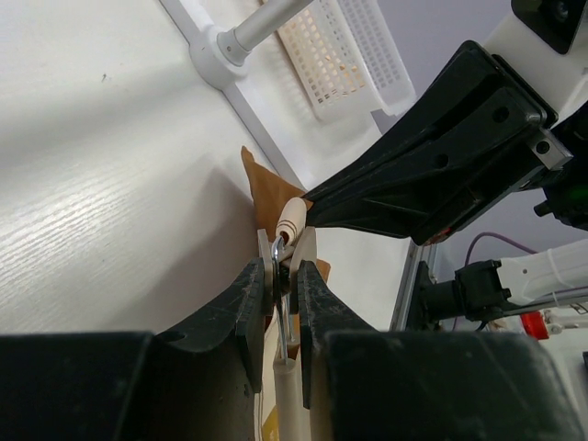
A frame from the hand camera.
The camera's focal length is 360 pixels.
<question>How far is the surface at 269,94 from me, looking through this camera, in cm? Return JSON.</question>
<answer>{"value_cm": 44.8}</answer>
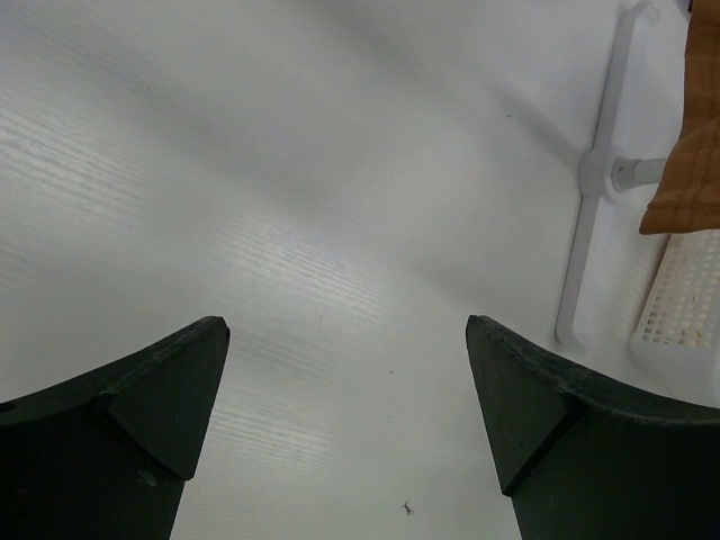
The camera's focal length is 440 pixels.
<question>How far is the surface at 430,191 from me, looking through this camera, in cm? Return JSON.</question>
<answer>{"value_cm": 34.3}</answer>
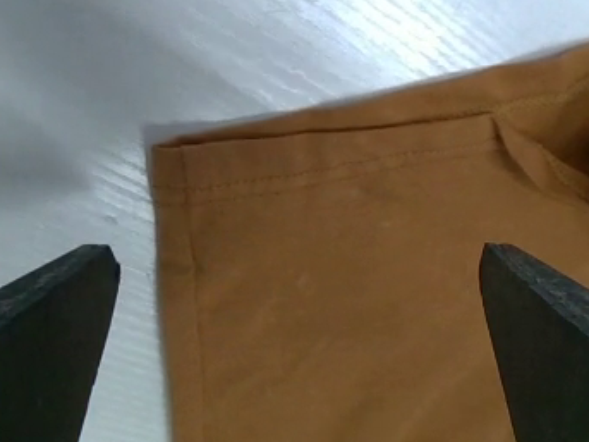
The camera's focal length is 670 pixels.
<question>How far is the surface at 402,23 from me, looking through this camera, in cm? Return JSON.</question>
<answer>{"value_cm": 17.6}</answer>
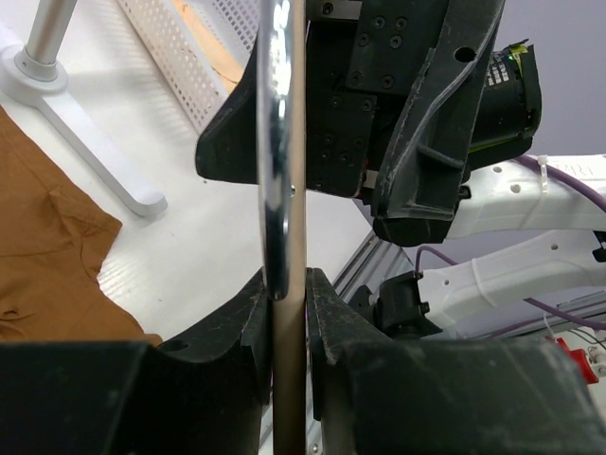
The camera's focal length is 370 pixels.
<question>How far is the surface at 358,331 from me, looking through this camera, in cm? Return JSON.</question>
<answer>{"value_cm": 8.2}</answer>
